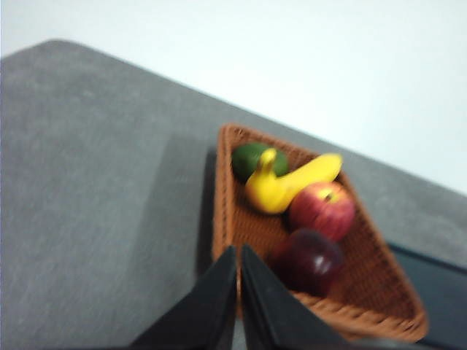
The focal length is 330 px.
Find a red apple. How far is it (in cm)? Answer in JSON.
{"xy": [322, 208], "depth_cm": 35.4}
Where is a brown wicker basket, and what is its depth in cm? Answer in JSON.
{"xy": [379, 307], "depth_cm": 31.3}
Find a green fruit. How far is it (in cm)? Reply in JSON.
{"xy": [252, 157], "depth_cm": 42.2}
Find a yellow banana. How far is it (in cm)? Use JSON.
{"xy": [288, 184], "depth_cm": 39.9}
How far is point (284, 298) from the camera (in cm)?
8.4
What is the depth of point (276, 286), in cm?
9.1
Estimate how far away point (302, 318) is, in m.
0.076
